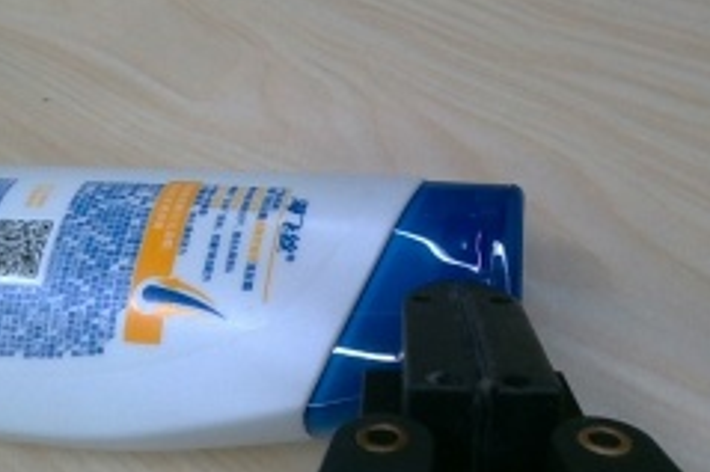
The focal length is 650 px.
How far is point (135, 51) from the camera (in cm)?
20.7
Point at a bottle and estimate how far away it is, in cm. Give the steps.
Pixel: (72, 304)
Edge pixels: (136, 443), (144, 173)
Size in the image = sqrt((144 - 136)^2 + (443 - 173)^2) = 270 px
Physical size: about 5.4 cm
Distance = focal length * physical size / size in the image = 650 * 5.4 / 270 = 13.0 cm
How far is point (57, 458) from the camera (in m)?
0.141
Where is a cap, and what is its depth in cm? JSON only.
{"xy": [441, 230], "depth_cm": 10.3}
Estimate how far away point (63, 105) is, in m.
0.198
